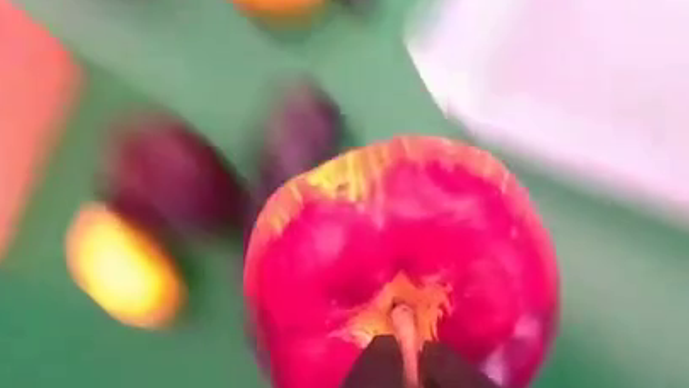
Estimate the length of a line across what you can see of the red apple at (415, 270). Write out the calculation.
Real size ≈ 7.3 cm
Edges: (245, 297), (551, 250)
Size in pixels = √((551 - 245)² + (297 - 250)²) = 310 px
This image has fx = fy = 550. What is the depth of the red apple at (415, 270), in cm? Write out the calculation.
Depth = focal length × real size / size in pixels = 550 × 7.3 / 310 = 13.0 cm
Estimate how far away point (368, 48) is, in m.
0.332
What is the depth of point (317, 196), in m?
0.123
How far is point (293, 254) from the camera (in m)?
0.120
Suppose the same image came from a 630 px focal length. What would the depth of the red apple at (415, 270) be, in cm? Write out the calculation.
Depth = focal length × real size / size in pixels = 630 × 7.3 / 310 = 14.8 cm
